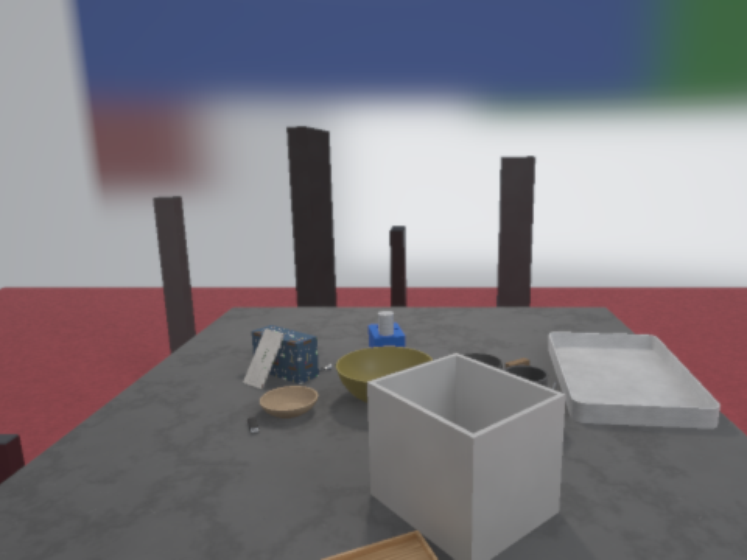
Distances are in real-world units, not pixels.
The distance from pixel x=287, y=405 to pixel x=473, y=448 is 51.5 centimeters.
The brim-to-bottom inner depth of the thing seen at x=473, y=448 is 15.1 centimeters.
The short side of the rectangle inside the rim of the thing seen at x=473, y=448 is 14.3 centimeters.
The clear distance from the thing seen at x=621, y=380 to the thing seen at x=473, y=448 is 22.0 centimeters.
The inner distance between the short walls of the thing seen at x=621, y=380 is 36.4 centimeters.
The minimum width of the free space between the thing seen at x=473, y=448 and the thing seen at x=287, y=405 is 24.0 centimeters.
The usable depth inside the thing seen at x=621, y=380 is 3.3 centimeters.
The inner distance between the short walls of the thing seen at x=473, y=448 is 17.2 centimeters.
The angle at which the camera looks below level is 13 degrees.
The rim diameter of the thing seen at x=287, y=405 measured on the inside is 9.1 centimeters.
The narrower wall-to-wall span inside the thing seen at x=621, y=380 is 22.9 centimeters.
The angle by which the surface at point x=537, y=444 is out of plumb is 0 degrees.
